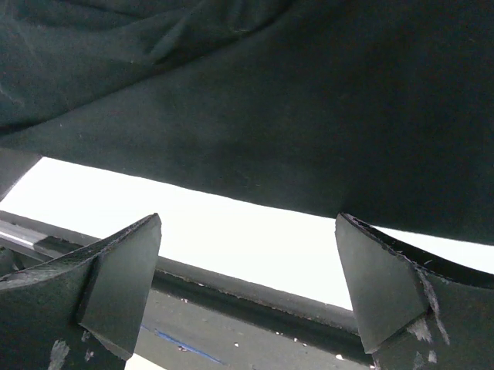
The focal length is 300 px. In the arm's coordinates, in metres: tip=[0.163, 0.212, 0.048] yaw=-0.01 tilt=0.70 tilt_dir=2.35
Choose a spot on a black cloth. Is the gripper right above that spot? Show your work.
Black cloth: pixel (316, 107)
Where the gripper would land: (278, 192)
Gap right in the picture ≈ 0.020 m
Gap up in the picture ≈ 0.050 m
Picture right, in the arm's axes = (cos(yaw), sin(yaw)) = (cos(-0.01), sin(-0.01)) = (1.000, -0.010)
Picture up, in the arm's axes = (-sin(yaw), cos(yaw)) = (0.010, 1.000)
Move = gap right · picture right + gap up · picture up = 0.020 · (1.000, -0.010) + 0.050 · (0.010, 1.000) = (0.021, 0.050) m
Target = tip + move = (0.163, 0.212) + (0.021, 0.050) = (0.184, 0.262) m
Length of the move = √(0.021² + 0.050²) = 0.054 m
Lined up (within 0.02 m)? 0.054 ≥ 0.02, so no
